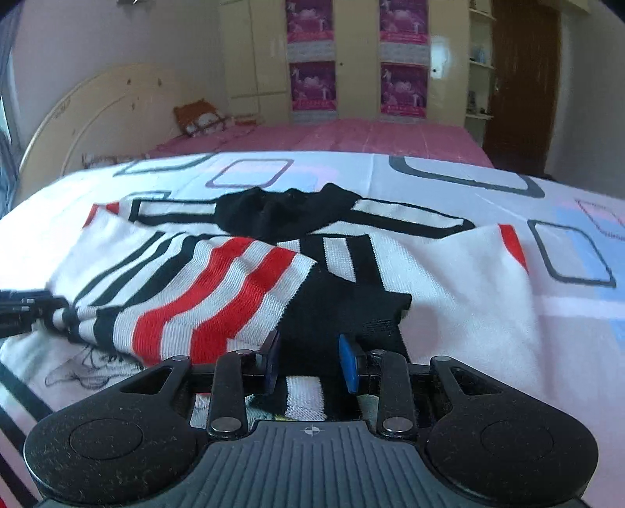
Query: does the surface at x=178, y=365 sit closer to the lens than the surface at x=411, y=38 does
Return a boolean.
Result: true
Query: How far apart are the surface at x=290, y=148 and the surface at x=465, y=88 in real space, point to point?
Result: about 1.66m
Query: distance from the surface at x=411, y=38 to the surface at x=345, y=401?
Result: about 2.50m
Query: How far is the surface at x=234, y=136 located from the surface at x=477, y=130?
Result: about 2.19m
